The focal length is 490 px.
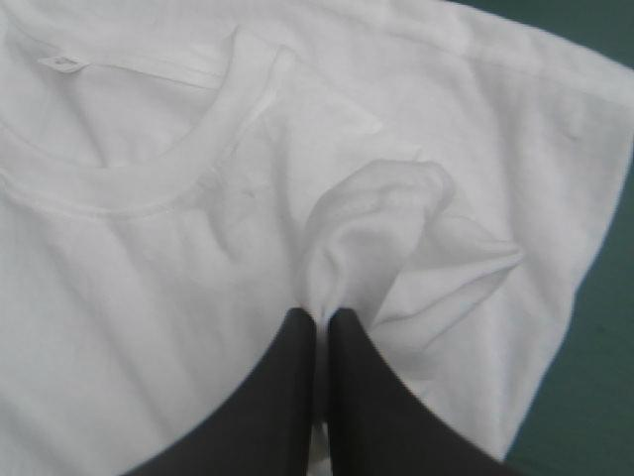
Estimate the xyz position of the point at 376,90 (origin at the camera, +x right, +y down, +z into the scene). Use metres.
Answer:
(0.025, -0.051, 0.203)

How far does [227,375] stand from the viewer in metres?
0.196

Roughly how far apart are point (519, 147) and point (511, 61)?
34 millimetres

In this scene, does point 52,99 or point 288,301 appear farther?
point 52,99

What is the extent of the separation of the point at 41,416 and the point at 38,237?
0.077 metres

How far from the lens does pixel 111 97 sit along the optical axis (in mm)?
222

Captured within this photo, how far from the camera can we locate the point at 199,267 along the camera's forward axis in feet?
0.670

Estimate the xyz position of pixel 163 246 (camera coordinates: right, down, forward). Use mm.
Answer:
(-65, 13, 209)

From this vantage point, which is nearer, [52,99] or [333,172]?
[333,172]

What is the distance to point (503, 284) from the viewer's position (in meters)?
0.183

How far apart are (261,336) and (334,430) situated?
0.104m

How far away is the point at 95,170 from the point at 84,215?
0.82 inches

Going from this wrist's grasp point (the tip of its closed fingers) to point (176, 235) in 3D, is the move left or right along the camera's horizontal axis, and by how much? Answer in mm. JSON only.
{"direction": "left", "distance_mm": 60}

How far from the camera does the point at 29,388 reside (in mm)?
211

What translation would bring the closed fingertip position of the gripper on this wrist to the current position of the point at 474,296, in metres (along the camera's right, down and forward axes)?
(0.053, -0.004, 0.047)

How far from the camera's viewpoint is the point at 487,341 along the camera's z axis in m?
0.179

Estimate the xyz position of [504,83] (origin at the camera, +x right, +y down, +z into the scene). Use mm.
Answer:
(74, -52, 194)

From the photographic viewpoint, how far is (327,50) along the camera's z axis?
0.686 feet

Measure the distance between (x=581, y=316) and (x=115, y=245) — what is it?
18.9 cm

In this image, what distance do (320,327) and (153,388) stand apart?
124 mm

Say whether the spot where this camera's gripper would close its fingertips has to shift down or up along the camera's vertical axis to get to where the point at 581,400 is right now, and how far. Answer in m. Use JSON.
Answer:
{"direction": "down", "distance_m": 0.034}

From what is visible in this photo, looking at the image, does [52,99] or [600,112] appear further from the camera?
[52,99]

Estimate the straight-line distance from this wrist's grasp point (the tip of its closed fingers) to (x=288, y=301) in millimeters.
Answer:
71

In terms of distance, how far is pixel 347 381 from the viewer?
0.280ft

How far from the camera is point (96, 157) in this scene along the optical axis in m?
0.223
